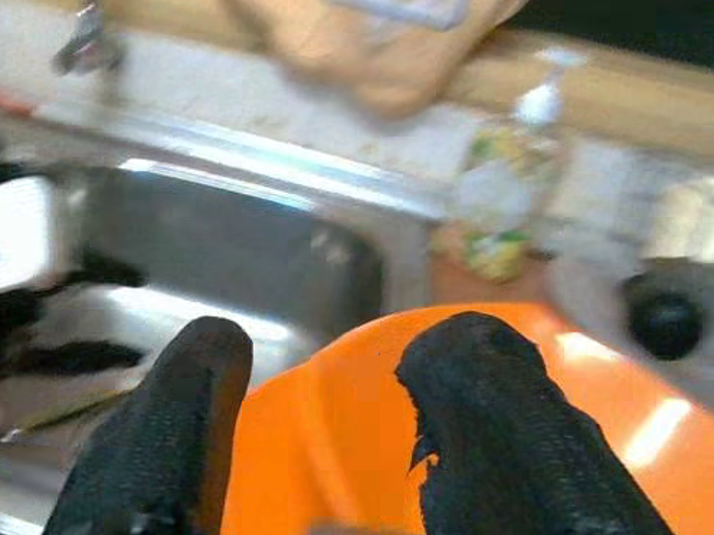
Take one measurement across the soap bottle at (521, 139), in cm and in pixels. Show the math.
Real span: about 18.6 cm
Opposite edges: (470, 269), (558, 49)
Span in pixels = sqrt((558 - 470)^2 + (269 - 49)^2) = 237 px
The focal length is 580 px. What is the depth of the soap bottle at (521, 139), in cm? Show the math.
Depth = focal length * real span / span in pixels = 580 * 18.6 / 237 = 45.5 cm
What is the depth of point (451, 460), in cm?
8.1
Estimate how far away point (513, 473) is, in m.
0.066
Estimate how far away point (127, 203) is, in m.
0.585
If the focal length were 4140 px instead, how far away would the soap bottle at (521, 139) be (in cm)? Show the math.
Depth = focal length * real span / span in pixels = 4140 * 18.6 / 237 = 324.9 cm
